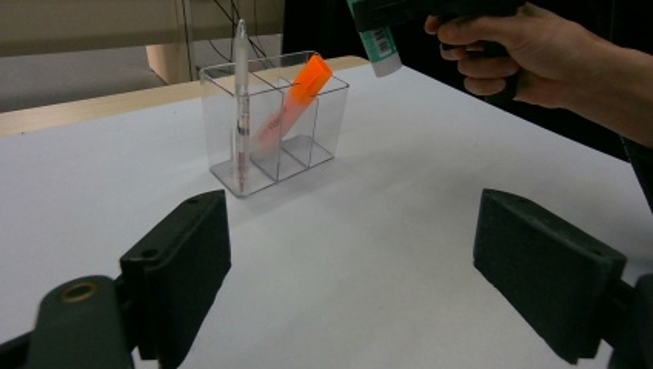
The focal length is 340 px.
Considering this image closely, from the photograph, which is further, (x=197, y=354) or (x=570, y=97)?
(x=570, y=97)

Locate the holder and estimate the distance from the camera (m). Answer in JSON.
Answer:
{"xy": [273, 125], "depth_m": 0.279}

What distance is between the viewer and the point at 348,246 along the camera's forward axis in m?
0.282

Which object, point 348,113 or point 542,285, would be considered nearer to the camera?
point 542,285

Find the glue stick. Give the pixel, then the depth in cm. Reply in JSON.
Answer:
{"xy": [378, 37], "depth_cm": 28.3}

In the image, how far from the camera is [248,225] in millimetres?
286

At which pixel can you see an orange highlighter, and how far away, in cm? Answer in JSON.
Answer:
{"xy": [298, 96], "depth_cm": 28.2}

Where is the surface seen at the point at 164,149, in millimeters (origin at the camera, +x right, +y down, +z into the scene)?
(-170, -37, 350)

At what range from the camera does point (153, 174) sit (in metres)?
0.318

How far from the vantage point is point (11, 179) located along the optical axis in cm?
28.9

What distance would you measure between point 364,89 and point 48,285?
1.547ft

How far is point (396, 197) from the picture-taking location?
13.47 inches

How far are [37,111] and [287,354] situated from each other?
0.432m

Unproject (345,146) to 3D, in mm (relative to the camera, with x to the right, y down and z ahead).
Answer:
(23, -46, 406)

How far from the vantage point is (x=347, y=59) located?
0.715 meters

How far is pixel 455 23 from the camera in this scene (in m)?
0.254

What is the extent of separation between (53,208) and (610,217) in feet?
1.783

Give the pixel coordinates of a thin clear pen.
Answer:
[241,93]

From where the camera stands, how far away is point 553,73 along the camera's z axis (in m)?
0.257

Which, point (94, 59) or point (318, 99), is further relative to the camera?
point (94, 59)

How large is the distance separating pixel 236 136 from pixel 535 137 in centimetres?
44.5
